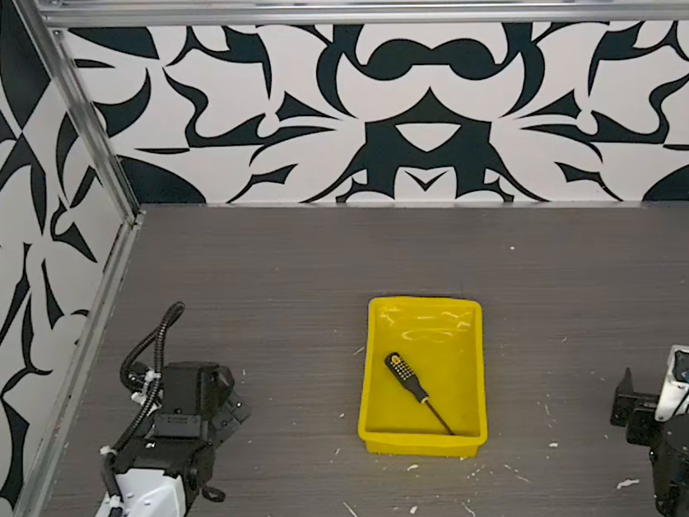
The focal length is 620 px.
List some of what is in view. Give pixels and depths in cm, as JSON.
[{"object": "yellow plastic bin", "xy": [423, 393], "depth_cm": 95.9}]
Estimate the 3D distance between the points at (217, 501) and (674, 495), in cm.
50.7
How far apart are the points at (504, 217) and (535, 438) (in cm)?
49.3
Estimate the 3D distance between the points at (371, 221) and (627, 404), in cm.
62.8
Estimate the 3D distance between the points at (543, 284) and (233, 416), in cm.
58.4
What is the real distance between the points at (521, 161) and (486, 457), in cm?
57.8
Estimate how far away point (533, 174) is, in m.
1.232
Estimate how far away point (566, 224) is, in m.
1.234
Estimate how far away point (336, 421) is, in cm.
95.4
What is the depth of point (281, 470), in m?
0.902
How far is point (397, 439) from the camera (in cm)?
85.8
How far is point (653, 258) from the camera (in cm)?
119.8
